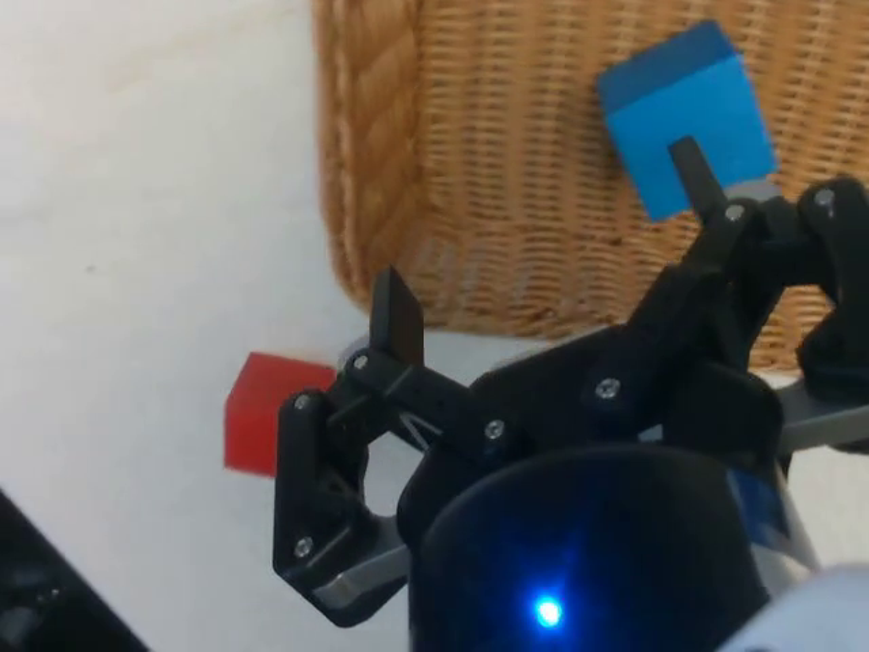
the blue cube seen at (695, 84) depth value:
29.7 cm
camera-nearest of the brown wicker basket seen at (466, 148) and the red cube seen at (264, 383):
the brown wicker basket
